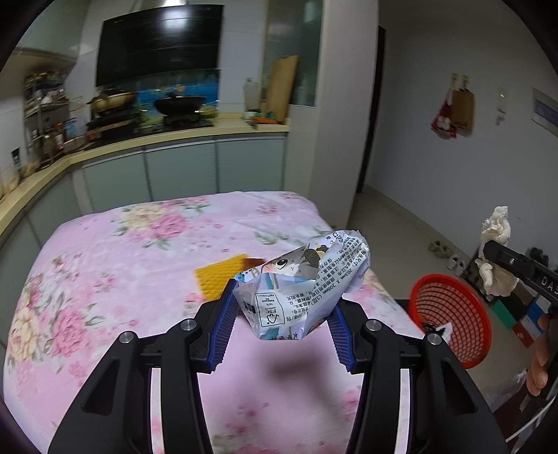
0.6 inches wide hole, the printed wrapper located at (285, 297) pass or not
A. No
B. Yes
A
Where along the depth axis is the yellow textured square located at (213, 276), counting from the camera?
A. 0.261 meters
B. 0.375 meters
A
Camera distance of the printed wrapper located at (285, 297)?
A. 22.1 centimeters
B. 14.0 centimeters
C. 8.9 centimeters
C
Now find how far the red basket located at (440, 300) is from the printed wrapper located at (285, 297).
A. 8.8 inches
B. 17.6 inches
B
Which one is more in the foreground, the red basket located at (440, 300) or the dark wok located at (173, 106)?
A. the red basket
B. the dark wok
A
